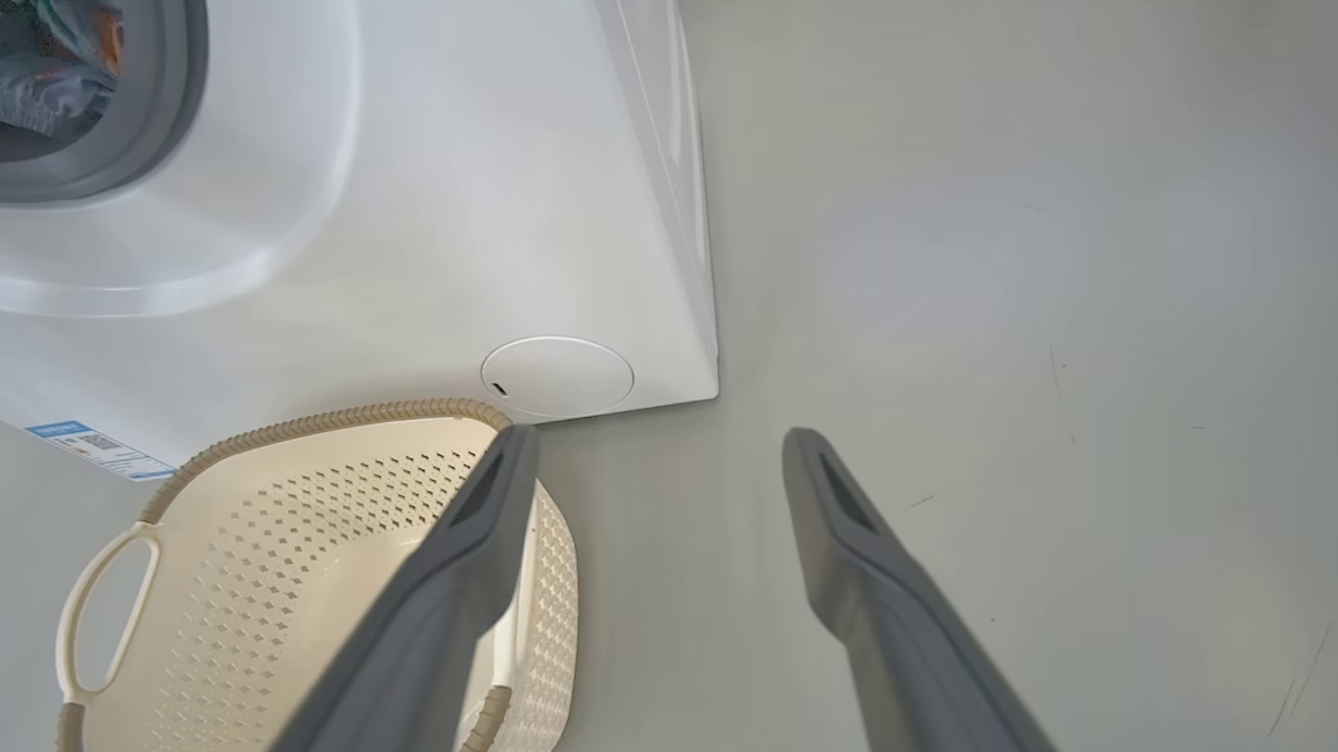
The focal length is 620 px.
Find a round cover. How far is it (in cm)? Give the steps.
Pixel: (557, 377)
Opposite edges: (481, 377), (634, 377)
Apparent span = 634 - 481 = 153 px
Actual span ~ 10.3 cm
Depth = focal length * actual span / apparent span = 620 * 10.3 / 153 = 41.7 cm
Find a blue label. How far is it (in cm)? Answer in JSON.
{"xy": [93, 445], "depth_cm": 50.1}
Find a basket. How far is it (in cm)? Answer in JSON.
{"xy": [276, 547], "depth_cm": 44.1}
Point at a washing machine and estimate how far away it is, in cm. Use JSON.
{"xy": [439, 142], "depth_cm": 26.8}
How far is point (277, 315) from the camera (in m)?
0.364
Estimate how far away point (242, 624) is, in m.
0.417
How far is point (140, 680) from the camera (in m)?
0.353
